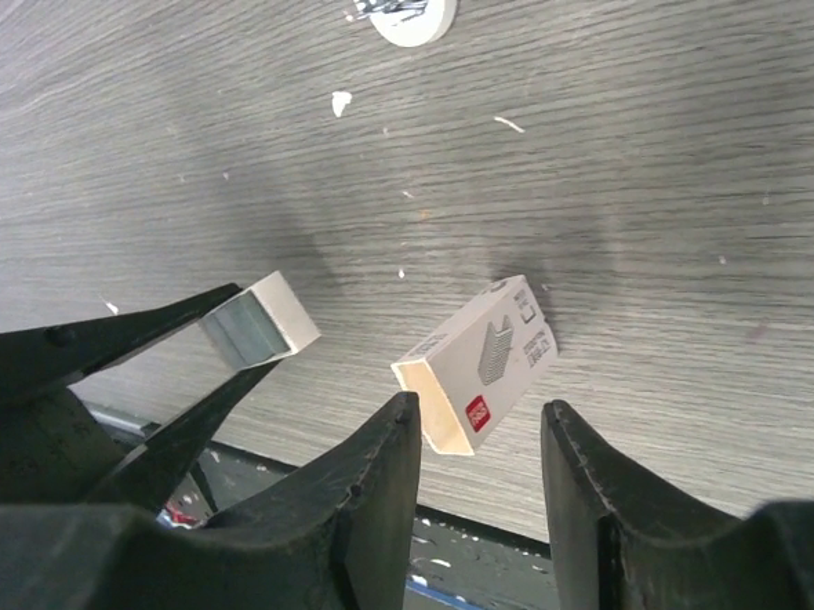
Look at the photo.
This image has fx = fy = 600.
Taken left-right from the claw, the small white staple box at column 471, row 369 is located 0.1 inches to the left.
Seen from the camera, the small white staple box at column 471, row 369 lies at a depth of 6.6 inches.
